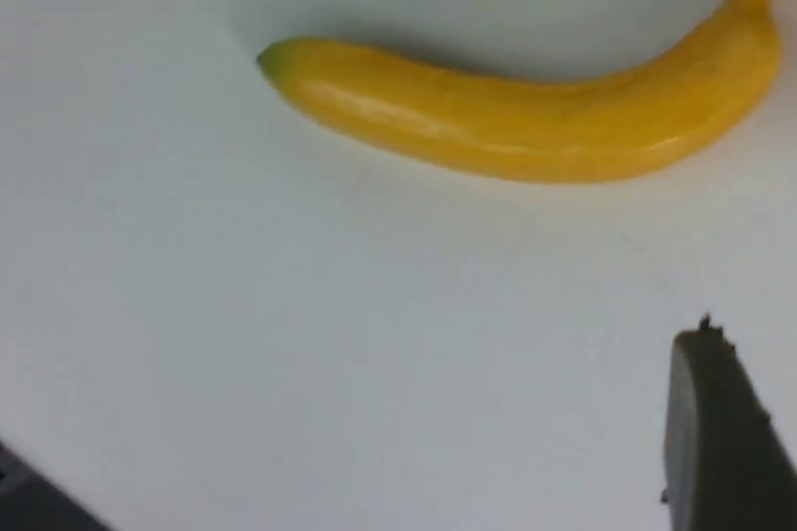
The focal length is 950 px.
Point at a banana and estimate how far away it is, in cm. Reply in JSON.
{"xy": [533, 113], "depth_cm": 30.7}
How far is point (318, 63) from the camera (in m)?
0.331
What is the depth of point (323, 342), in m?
0.334
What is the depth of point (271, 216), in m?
0.351
